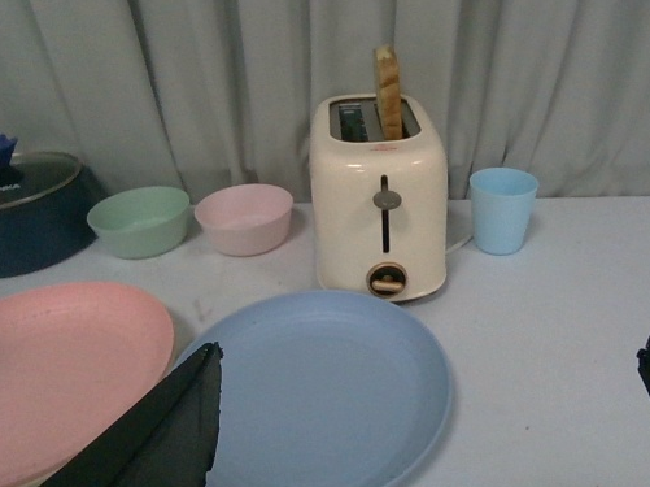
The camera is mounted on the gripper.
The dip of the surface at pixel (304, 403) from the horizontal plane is 1°.
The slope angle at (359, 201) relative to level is 89°.
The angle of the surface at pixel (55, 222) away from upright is 4°.
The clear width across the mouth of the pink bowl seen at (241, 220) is 0.118 metres.
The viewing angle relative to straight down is 60°.
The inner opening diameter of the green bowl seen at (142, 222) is 0.118 metres.
